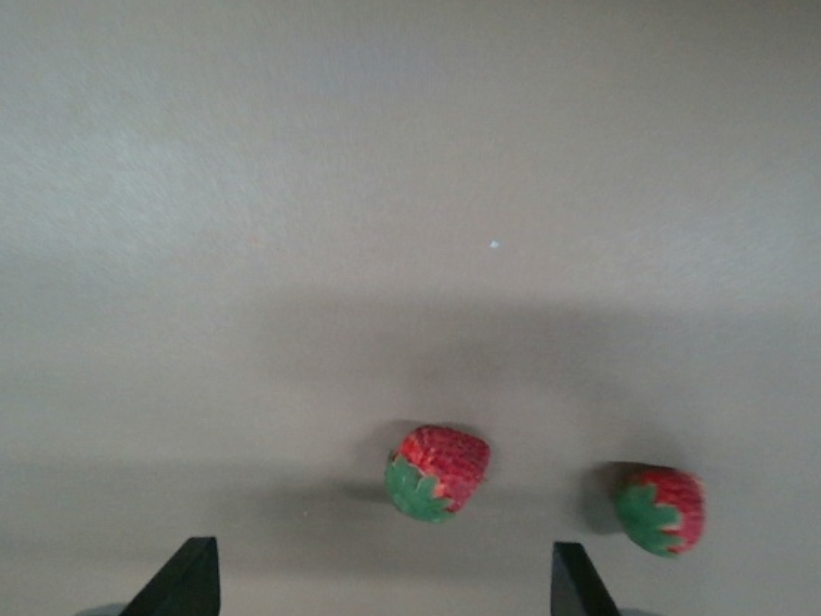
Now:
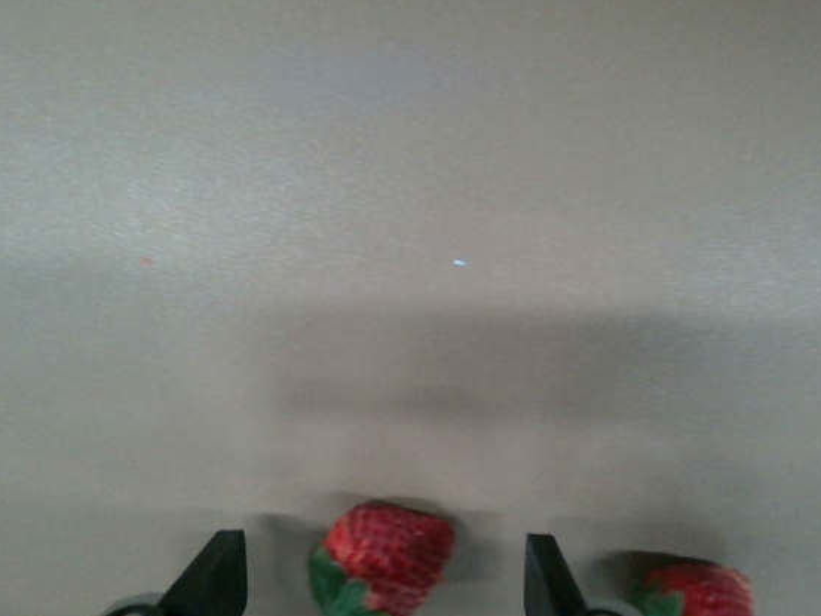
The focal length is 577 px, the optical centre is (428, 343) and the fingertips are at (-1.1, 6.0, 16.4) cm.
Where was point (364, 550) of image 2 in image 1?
[432, 455]
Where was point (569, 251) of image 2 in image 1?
[576, 236]
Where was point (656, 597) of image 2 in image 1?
[637, 489]
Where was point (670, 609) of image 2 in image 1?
[647, 494]
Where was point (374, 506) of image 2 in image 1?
[433, 427]
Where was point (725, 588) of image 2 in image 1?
[684, 480]
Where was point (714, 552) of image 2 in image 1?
[675, 462]
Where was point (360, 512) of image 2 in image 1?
[424, 431]
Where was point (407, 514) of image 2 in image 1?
[458, 432]
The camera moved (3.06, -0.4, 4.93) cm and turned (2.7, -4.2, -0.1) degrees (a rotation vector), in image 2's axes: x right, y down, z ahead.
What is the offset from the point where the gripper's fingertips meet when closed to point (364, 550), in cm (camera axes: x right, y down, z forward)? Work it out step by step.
Same point in image 1: (432, 455)
Lens distortion: small
With the camera's turn undone = (432, 455) rotated by (-2.7, 4.2, 0.1) degrees = (474, 484)
Shift in x = 474 − 364 = 110 px
Pixels from centre = 474 − 428 = 46 px
Depth = (focal length × move right − pixels from centre × move ahead) ÷ shift = (577 × 3.06 − 46 × 4.93) ÷ 110 = (1765.62 − 226.78) ÷ 110 = 1538.84 ÷ 110 = 14.0 cm
Right of the camera = (x − centre x) × depth ÷ focal length = (364 − 428) × 14.0 ÷ 577 = -1.6 cm
Down from the camera = (y − centre y) × depth ÷ focal length = (550 − 343) × 14.0 ÷ 577 = 5.0 cm
Offset = (right, down, depth) − fingertips = (-1.6, 5.0, 14.0) − (-1.1, 6.0, 16.4) = (-0.5, -1.0, -2.4) cm
Would closing now pinch that exact spot? maybe
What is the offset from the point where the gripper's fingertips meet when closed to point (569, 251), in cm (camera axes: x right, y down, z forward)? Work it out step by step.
Same point in image 1: (576, 236)
Lens distortion: small
With the camera's turn undone = (576, 236) rotated by (-2.7, 4.2, 0.1) degrees = (621, 262)
Shift in x = 621 − 569 = 52 px
Pixels from centre = 621 − 428 = 193 px
Depth = (focal length × move right − pixels from centre × move ahead) ÷ shift = (577 × 3.06 − 193 × 4.93) ÷ 52 = (1765.62 − 951.49) ÷ 52 = 814.13 ÷ 52 = 15.7 cm
Right of the camera = (x − centre x) × depth ÷ focal length = (569 − 428) × 15.7 ÷ 577 = 3.8 cm
Down from the camera = (y − centre y) × depth ÷ focal length = (251 − 343) × 15.7 ÷ 577 = -2.5 cm
Offset = (right, down, depth) − fingertips = (3.8, -2.5, 15.7) − (-1.1, 6.0, 16.4) = (4.9, -8.5, -0.7) cm
Would closing now pinch that exact spot? no
